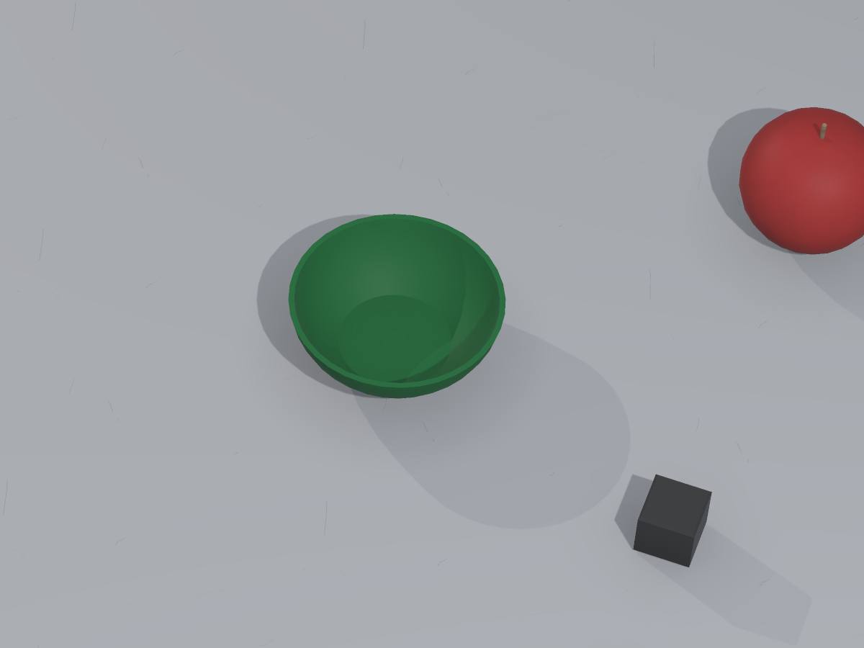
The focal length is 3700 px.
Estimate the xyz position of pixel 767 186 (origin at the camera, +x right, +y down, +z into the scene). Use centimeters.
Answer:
(17.5, -7.2, 192.9)

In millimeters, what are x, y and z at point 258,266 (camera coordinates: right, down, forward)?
(-92, -31, 1953)

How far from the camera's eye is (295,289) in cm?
189.6

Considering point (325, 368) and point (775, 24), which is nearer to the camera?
point (325, 368)

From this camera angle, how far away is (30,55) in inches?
80.07

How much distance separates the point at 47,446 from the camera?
187.9cm

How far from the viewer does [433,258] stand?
1934 mm

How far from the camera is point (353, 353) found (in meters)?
1.92

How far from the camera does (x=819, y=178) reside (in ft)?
6.30

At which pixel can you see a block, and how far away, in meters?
(672, 520), 1.832 meters

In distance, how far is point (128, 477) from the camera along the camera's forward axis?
73.59 inches

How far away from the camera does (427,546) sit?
6.076ft

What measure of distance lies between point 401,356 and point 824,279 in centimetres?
23.3

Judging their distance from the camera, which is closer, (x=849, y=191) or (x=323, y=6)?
(x=849, y=191)

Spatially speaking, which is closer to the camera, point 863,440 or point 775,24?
point 863,440

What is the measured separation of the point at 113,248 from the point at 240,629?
24.6cm

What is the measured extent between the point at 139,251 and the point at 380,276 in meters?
0.13

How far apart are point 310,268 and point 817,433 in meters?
0.28
